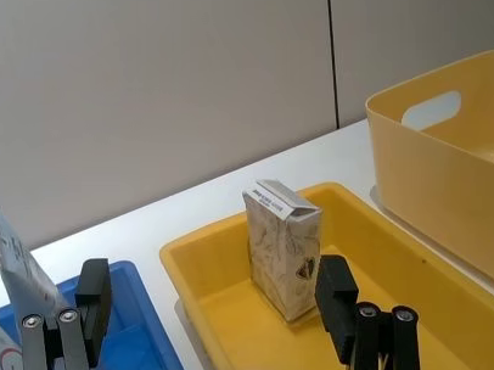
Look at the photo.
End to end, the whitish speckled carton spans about 5 inches.
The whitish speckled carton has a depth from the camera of 15 inches.
